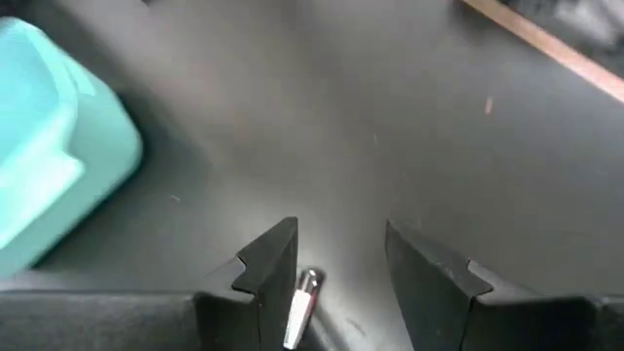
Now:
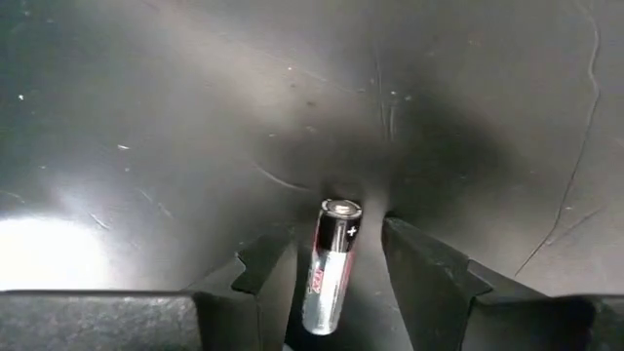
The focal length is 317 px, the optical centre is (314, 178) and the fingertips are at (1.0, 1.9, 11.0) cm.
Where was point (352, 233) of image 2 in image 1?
[315, 285]
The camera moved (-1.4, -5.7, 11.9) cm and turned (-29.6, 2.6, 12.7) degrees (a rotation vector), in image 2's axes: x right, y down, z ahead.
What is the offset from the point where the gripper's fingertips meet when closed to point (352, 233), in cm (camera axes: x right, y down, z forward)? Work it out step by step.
In image 1: (315, 285)
Lens distortion: small
Without the rotation = (315, 285) rotated by (29.6, -2.6, -12.7) degrees = (305, 117)
Shift in y = 117 - 233 = -116 px
Pixels from centre = 117 - 178 = -61 px
Depth = (focal length * move down - pixels from centre * move ahead) / shift = (317 * (-5.7) - (-61) * 11.9) / (-116) = (-1806.9 - (-725.9)) / (-116) = -1081 / (-116) = 9.3 cm
Right of the camera = (x - centre x) * depth / focal length = (352 - 314) * 9.3 / 317 = 1.1 cm
Down from the camera = (y - centre y) * depth / focal length = (233 - 178) * 9.3 / 317 = 1.6 cm
Offset = (right, down, depth) - fingertips = (1.1, 1.6, 9.3) - (1.0, 1.9, 11.0) = (0.1, -0.3, -1.7) cm
Between the fingers? yes
